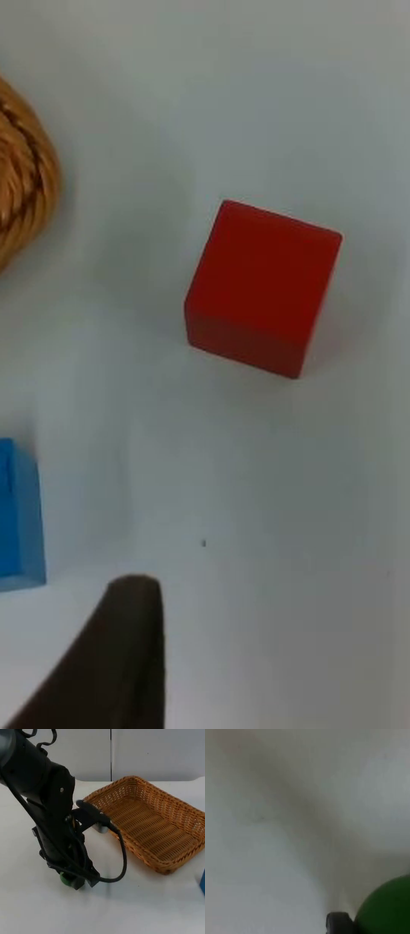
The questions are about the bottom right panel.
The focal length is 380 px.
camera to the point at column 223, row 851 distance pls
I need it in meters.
Around 0.132 m.
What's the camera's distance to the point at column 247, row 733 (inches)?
Around 4.8 in.
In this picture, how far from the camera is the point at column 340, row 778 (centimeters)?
Around 12.6 cm.
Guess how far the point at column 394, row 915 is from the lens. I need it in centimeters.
Around 10.7 cm.
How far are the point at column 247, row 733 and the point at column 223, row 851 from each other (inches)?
Around 1.6 in.
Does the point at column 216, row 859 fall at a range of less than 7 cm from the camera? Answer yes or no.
No.
